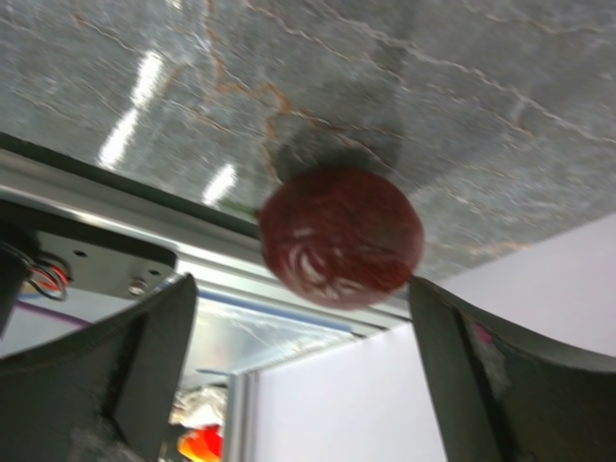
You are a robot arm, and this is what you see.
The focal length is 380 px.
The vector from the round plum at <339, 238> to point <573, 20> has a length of 9.4 centimeters.
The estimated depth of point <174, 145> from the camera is 14.7 centimeters.
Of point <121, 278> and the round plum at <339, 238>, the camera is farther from point <121, 278>.
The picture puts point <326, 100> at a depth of 12.9 centimeters.
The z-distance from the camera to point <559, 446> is 6.4 centimeters.
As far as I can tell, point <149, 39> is 11.0 centimeters from the camera.
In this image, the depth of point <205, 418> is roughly 60.2 centimeters.
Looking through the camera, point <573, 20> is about 10.6 centimeters away.
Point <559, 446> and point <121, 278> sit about 24.1 centimeters from each other.
